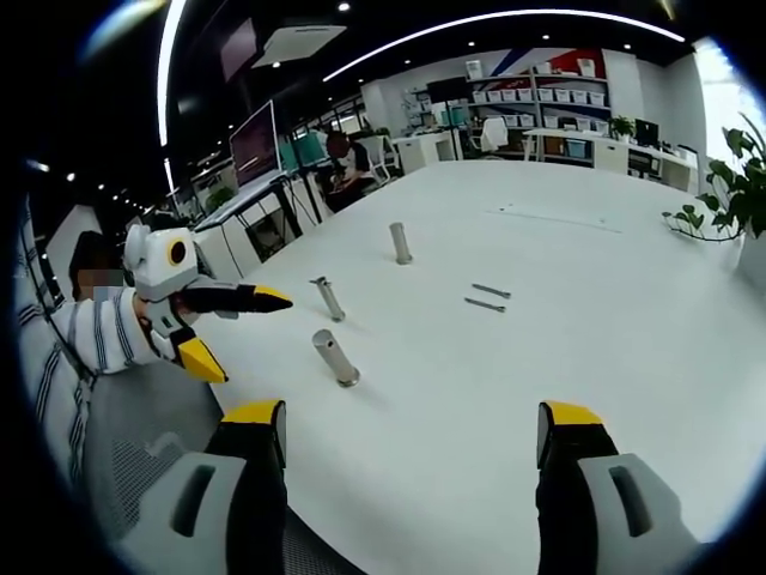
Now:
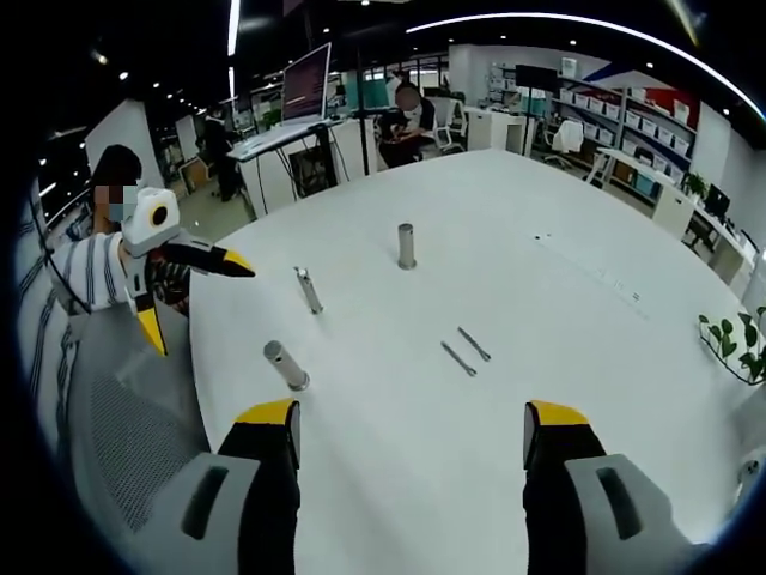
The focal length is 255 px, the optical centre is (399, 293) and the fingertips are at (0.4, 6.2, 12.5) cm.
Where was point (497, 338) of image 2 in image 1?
[509, 281]
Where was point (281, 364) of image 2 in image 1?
[332, 352]
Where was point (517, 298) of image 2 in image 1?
[508, 252]
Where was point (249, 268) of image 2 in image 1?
[284, 298]
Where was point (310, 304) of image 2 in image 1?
[332, 313]
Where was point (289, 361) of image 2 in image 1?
[338, 350]
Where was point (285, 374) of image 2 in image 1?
[335, 368]
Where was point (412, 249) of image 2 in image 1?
[406, 246]
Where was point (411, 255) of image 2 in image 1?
[406, 251]
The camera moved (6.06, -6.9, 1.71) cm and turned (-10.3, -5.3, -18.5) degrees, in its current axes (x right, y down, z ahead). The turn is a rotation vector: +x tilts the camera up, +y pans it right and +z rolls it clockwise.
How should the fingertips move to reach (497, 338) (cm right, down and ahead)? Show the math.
Same point in image 1: (509, 281)
Lens distortion: small
Without the rotation = (509, 281) rotated by (10.3, 5.3, 18.5) degrees = (545, 275)
Parallax in y = 275 - 338 = -63 px
Pixels from centre = 275 - 293 = -18 px
Depth = (focal length * move down - pixels from centre * move ahead) / parallax = (255 * (-6.9) - (-18) * 1.71) / (-63) = (-1759.5 - (-30.78)) / (-63) = -1728.72 / (-63) = 27.4 cm
Right of the camera ≈ 11.3 cm
Down from the camera ≈ 5.2 cm
Offset = (right, down, depth) - fingertips = (11.3, 5.2, 27.4) - (0.4, 6.2, 12.5) = (10.9, -1.0, 14.9) cm
Between the fingers? no
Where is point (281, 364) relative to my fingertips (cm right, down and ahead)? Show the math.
Same point in image 1: (332, 352)
Lens distortion: too large to triangulate
Depth ≈ 20.4 cm
Right of the camera ≈ -10.5 cm
Down from the camera ≈ 6.4 cm
Offset = (right, down, depth) - fingertips = (-10.5, 6.4, 20.4) - (0.4, 6.2, 12.5) = (-10.9, 0.2, 7.9) cm
Between the fingers? no
